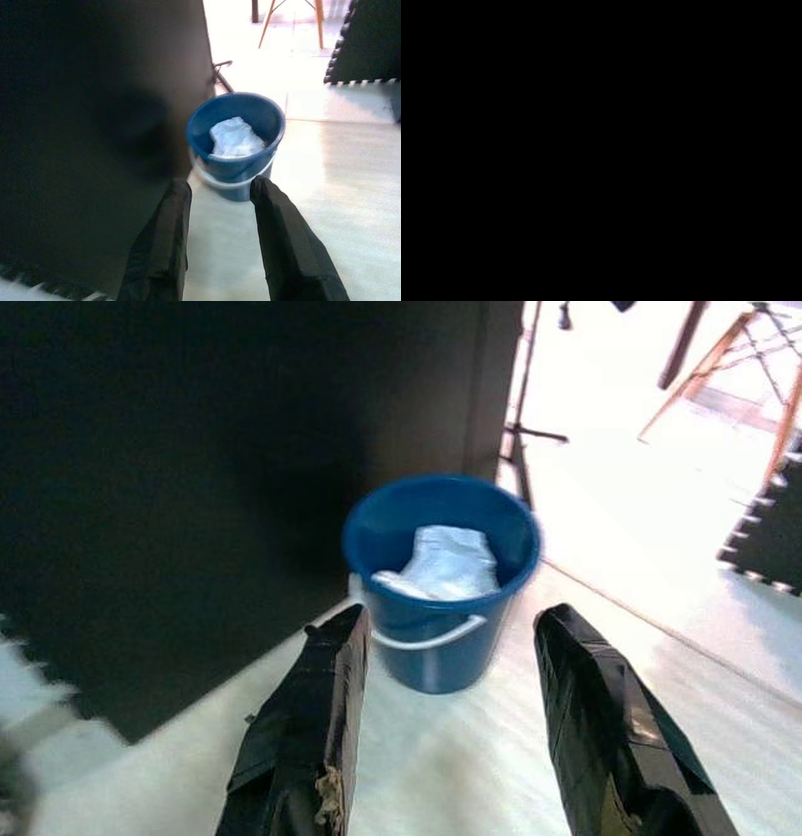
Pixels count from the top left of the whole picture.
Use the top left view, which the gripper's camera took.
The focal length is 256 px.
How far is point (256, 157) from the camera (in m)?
0.644
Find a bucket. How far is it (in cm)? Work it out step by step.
Location: (236, 145)
Edges: (215, 188), (247, 93)
Size in the image = √((247 - 215)² + (188 - 93)²) = 100 px
True size ≈ 32.0 cm
Distance = focal length · true size / size in the image = 256 · 32.0 / 100 = 81.9 cm
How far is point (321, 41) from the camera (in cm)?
136.9
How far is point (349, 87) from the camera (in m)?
1.147
